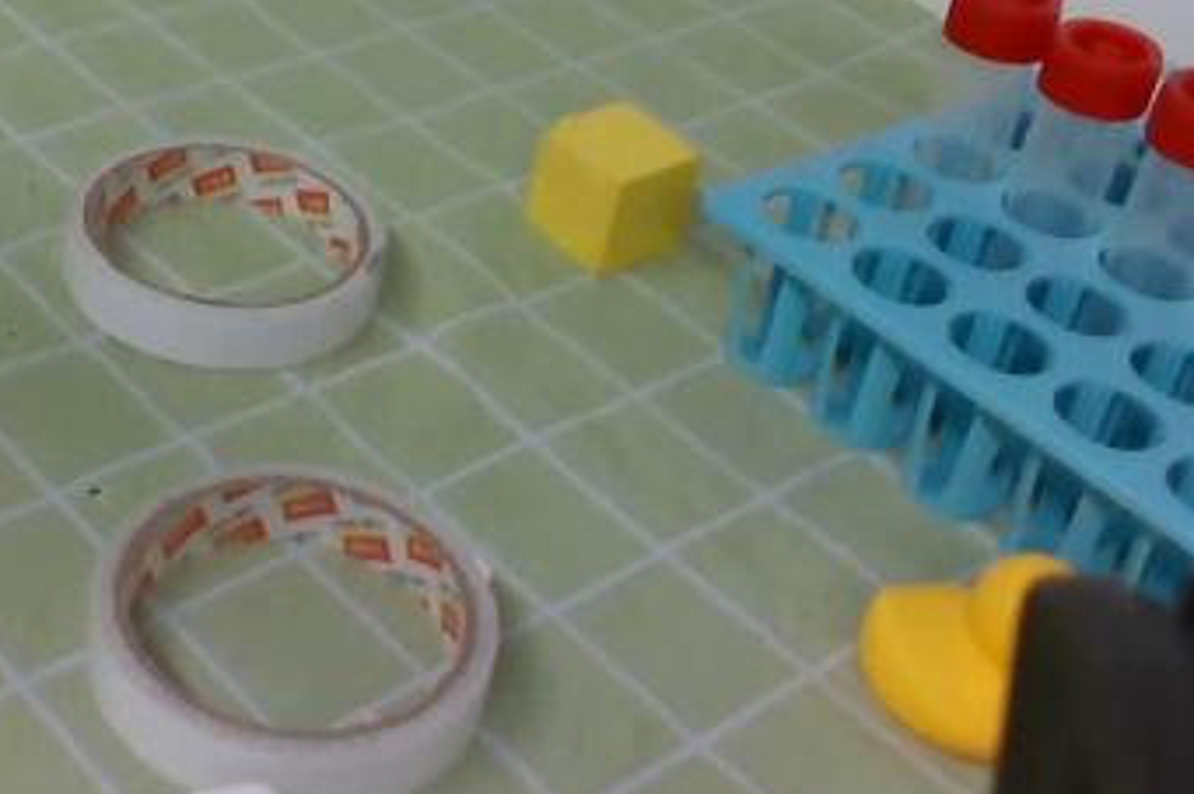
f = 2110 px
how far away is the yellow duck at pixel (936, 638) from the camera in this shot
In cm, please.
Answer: It's 50 cm away.
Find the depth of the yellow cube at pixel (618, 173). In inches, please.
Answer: 25 in from the camera.
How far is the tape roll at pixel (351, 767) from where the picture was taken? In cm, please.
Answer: 46 cm, roughly.
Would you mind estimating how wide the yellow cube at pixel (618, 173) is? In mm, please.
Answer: It's about 49 mm across.
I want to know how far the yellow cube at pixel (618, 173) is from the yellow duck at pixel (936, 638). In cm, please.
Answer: Looks like 18 cm.
